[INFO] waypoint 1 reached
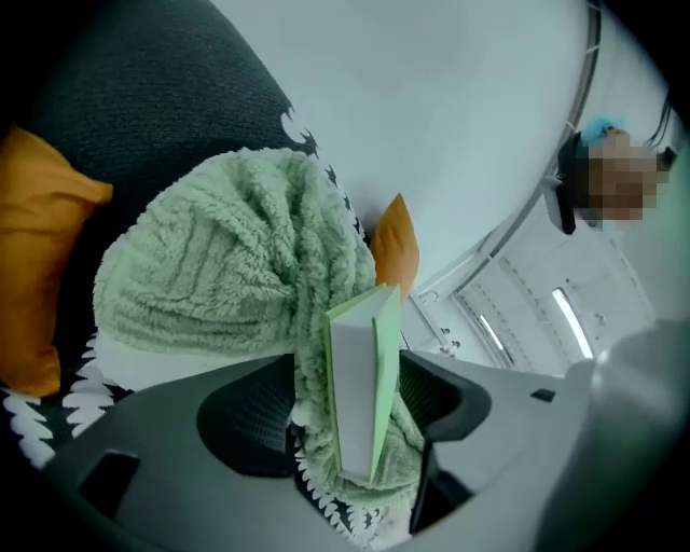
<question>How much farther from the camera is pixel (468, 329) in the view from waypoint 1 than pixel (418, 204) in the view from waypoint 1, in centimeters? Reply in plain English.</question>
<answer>Pixel (468, 329) in the view from waypoint 1 sits 377 cm further back.</answer>
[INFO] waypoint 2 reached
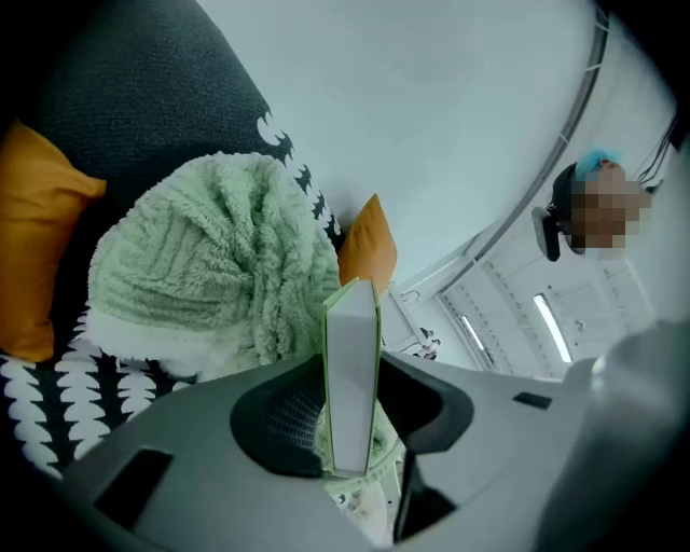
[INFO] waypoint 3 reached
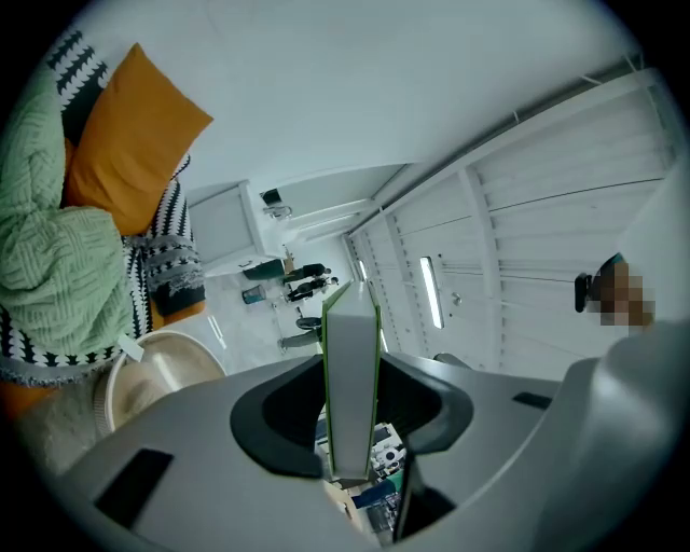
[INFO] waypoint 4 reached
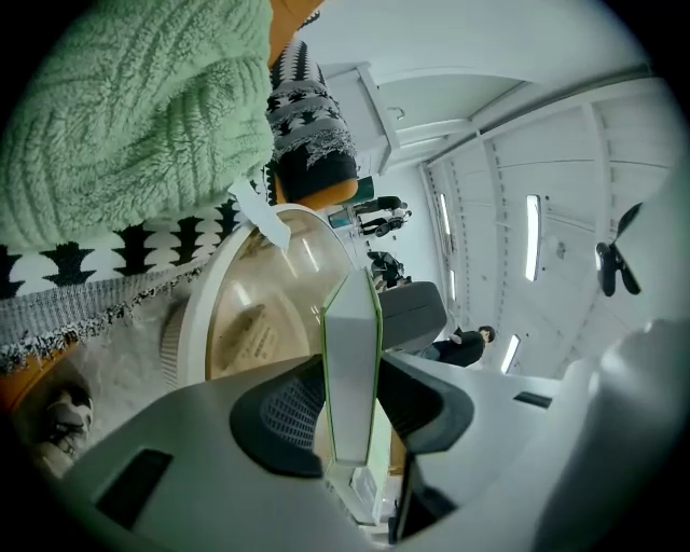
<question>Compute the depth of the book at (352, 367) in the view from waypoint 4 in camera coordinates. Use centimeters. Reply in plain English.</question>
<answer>It's about 8 cm away.</answer>
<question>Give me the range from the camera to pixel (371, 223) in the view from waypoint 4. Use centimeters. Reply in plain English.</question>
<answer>About 442 cm.</answer>
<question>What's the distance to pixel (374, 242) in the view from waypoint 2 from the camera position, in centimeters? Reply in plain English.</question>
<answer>Depth: 39 cm.</answer>
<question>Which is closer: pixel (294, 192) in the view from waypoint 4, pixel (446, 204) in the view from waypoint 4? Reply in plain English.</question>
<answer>Pixel (294, 192) in the view from waypoint 4.</answer>
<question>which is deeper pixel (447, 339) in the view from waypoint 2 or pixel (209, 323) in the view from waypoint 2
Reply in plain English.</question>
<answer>It's pixel (447, 339) in the view from waypoint 2.</answer>
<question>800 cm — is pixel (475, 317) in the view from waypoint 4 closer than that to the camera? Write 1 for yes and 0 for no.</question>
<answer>1</answer>
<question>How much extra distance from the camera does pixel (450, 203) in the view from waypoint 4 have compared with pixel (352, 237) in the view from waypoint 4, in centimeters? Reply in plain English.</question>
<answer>It's 58 cm farther away.</answer>
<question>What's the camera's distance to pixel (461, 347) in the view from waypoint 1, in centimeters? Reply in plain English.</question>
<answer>414 cm from the camera.</answer>
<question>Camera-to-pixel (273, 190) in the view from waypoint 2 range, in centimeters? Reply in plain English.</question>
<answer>That's 14 cm.</answer>
